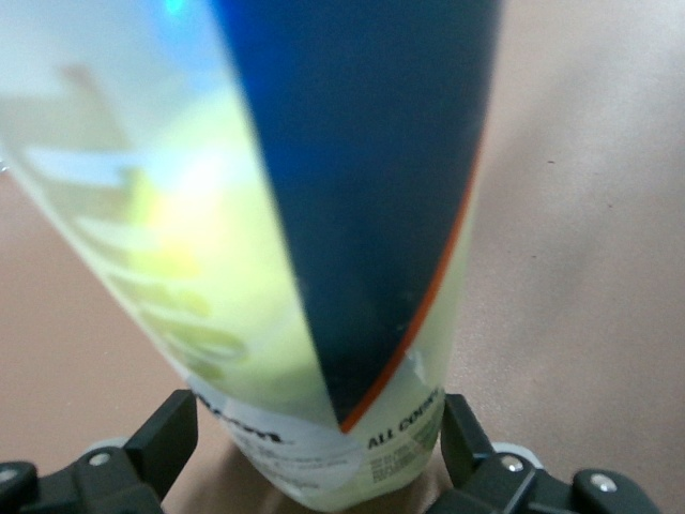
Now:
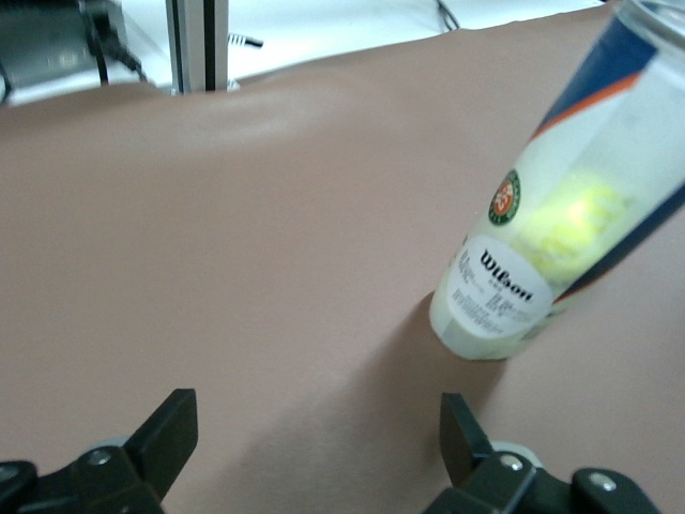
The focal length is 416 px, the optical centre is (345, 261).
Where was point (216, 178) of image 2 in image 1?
out of view
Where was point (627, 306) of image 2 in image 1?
[646, 276]
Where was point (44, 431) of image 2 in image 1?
out of view
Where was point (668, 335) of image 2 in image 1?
out of view
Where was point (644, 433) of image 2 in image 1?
out of view
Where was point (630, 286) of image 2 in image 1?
[643, 235]
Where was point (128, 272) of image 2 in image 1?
out of view
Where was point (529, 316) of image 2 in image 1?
[329, 460]
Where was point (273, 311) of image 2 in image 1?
out of view
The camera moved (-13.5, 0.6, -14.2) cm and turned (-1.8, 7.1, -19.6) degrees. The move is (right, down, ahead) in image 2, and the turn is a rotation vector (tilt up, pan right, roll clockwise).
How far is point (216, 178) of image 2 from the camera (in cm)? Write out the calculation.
Match in image 1: out of view, so can't triangulate
Depth by eye ≈ 34.6 cm
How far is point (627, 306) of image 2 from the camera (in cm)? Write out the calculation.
Match in image 1: (646, 276)
Lens distortion: small
With the camera's turn undone = (646, 276) rotated by (1.8, -7.1, 19.6) degrees = (555, 347)
Parallax in x = 555 - 627 = -72 px
Pixels from centre = 555 - 345 = 210 px
Depth = (focal length * move right - pixels from centre * move ahead) / parallax = (416 * (-13.5) - 210 * (-14.2)) / (-72) = (-5616 - (-2982)) / (-72) = -2634 / (-72) = 36.6 cm
